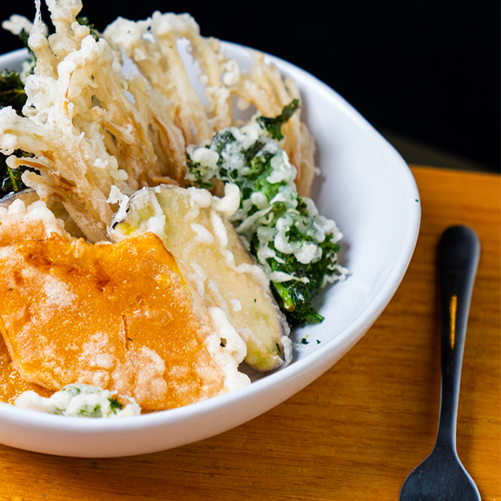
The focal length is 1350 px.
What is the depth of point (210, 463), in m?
0.541
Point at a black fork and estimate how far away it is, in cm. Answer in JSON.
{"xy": [444, 466], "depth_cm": 53.4}
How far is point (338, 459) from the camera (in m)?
0.545
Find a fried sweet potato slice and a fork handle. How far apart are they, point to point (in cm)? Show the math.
Fried sweet potato slice: pixel (106, 321), depth: about 50.9 cm
Fork handle: pixel (454, 321), depth: about 59.5 cm
Gap across the image: about 15.5 cm
Depth gap = 59.5 - 50.9 = 8.6 cm
Distance = sqrt(gap across the image^2 + depth gap^2) = sqrt(15.5^2 + 8.6^2) = 17.7 cm
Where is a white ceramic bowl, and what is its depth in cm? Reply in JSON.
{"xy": [346, 304], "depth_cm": 55.3}
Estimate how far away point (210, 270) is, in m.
0.539
